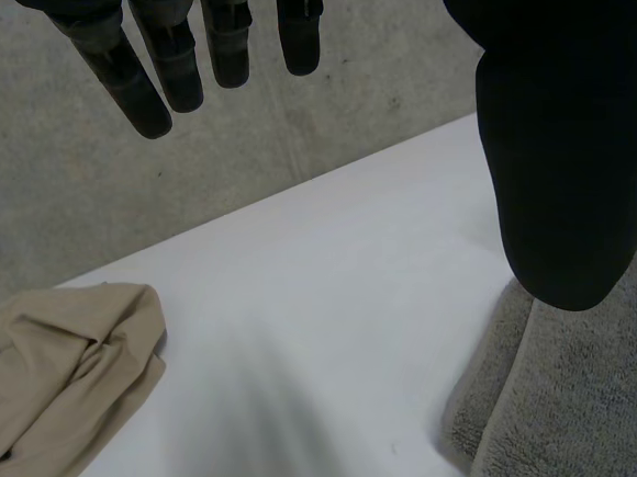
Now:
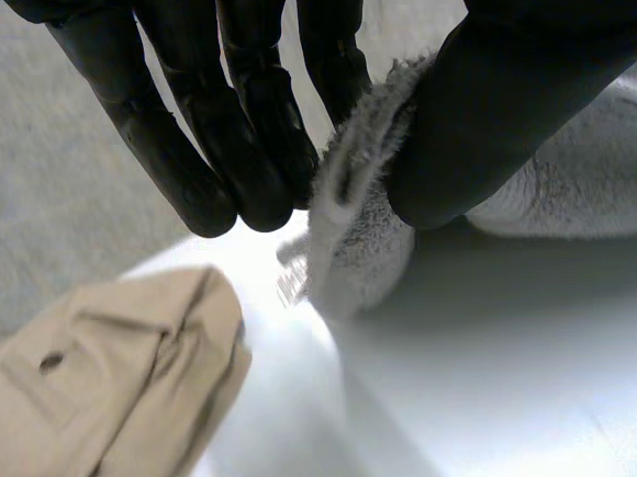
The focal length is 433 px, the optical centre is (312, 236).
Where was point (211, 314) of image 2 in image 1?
[135, 329]
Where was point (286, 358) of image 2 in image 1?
[191, 374]
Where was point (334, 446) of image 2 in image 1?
[205, 451]
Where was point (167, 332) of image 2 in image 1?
[94, 341]
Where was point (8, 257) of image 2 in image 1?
out of view
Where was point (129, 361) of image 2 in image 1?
[54, 363]
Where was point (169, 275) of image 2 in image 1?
[108, 290]
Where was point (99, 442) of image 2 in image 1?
[15, 429]
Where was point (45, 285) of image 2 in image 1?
[1, 279]
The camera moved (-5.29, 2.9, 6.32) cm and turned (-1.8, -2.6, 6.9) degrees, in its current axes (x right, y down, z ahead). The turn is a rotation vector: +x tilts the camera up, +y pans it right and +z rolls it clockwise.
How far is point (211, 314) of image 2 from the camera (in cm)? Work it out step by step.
In image 1: (135, 329)
Lens distortion: small
Corrected for the turn = (135, 329) rotated by (1.8, 2.6, -6.9) degrees = (170, 332)
Disparity in x = 170 - 211 = -41 px
Pixels from centre = 170 - 312 = -142 px
Depth = (focal length × move right - pixels from centre × move ahead) / disparity = (433 × (-5.29) - (-142) × 6.32) / (-41) = (-2290.57 - (-897.44)) / (-41) = -1393.13 / (-41) = 34.0 cm
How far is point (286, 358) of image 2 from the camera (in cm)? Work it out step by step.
In image 1: (191, 374)
Lens distortion: small
Corrected for the turn = (191, 374) rotated by (1.8, 2.6, -6.9) degrees = (229, 370)
Disparity in x = 229 - 286 = -57 px
Pixels from centre = 229 - 312 = -83 px
Depth = (focal length × move right - pixels from centre × move ahead) / disparity = (433 × (-5.29) - (-83) × 6.32) / (-57) = (-2290.57 - (-524.56)) / (-57) = -1766.01 / (-57) = 31.0 cm
